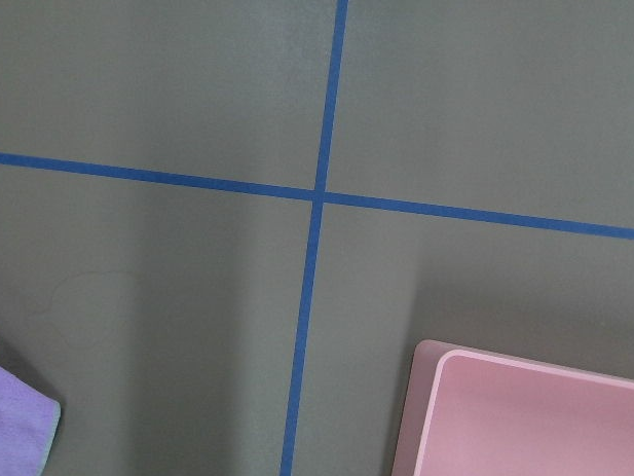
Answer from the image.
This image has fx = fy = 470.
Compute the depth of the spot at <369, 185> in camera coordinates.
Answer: Around 439 mm.
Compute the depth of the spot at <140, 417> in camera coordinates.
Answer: Around 424 mm.
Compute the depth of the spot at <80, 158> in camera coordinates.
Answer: Around 432 mm.
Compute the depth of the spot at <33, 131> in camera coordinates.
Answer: Around 432 mm.
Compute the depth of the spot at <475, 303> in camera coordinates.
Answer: Around 437 mm.
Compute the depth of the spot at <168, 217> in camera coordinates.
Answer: Around 432 mm.
